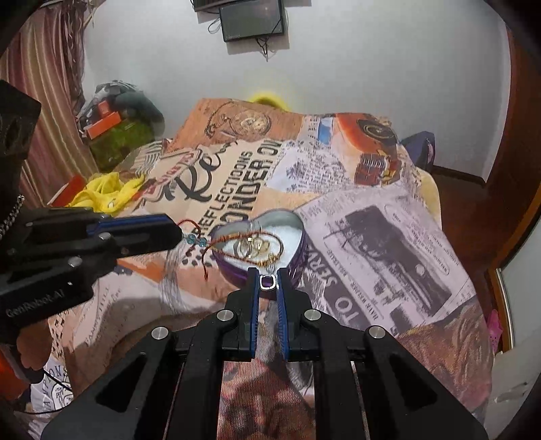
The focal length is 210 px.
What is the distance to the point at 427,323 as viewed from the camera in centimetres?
13.2

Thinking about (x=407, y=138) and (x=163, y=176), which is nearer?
(x=163, y=176)

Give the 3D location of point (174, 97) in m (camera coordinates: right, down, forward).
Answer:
(-0.711, -1.006, 1.334)

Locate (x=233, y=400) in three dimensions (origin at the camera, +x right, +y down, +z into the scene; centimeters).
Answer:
(-2.3, 13.6, 11.8)

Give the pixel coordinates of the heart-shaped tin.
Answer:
[298,234]

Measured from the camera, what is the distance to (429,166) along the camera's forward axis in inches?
39.52

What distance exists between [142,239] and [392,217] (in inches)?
11.20

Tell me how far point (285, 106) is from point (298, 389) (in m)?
1.497

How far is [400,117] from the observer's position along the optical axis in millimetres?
1101

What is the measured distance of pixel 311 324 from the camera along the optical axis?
0.072m

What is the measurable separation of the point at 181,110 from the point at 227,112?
1.105 metres

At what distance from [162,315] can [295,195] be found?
241mm

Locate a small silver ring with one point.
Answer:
[269, 283]

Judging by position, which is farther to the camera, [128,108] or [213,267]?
[128,108]

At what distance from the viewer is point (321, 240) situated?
240 millimetres

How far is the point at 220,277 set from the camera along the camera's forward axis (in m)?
0.217

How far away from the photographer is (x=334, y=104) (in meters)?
1.186

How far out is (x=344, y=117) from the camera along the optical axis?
0.646 meters

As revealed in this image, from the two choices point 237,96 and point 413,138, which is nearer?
point 413,138
